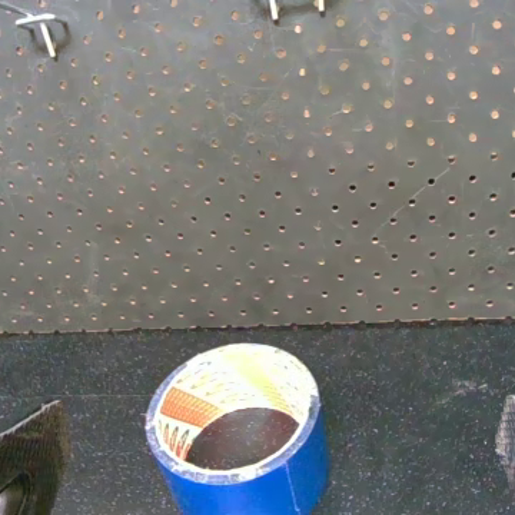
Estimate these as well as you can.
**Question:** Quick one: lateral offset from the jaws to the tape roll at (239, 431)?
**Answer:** Left: 1.2 in.

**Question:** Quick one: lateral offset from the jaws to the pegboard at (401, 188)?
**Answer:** Right: 2.8 in.

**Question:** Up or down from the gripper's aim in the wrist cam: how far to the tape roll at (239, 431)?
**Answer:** Down: 6.0 in.

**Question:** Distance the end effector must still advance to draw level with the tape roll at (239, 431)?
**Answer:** 5.1 in.

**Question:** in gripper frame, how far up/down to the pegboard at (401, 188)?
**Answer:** Down: 1.1 in.

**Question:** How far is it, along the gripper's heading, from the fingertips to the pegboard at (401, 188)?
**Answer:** 8.7 in.

